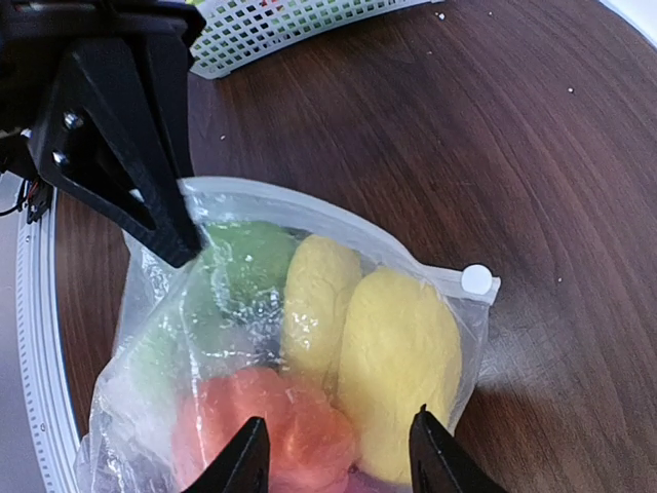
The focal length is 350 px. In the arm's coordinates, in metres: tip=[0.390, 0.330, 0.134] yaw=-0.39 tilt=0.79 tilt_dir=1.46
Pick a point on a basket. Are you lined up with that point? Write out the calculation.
Basket: pixel (244, 30)
Where the gripper would land if lowered vertically: (371, 408)
Error right in the image ≈ -0.096 m
Error up in the image ≈ 0.290 m
Image right, in the arm's axes = (cos(yaw), sin(yaw)) = (cos(-0.39), sin(-0.39)) = (0.925, -0.380)
Image up, in the arm's axes = (-sin(yaw), cos(yaw)) = (0.380, 0.925)
Move = error right × image right + error up × image up = -0.096 × (0.925, -0.380) + 0.290 × (0.380, 0.925) = (0.021, 0.305) m
New position = tip + move = (0.390, 0.330) + (0.021, 0.305) = (0.411, 0.635) m
Distance to move = √(0.021² + 0.305²) = 0.306 m
Lined up (within 0.02 m)? 0.306 ≥ 0.02, so no
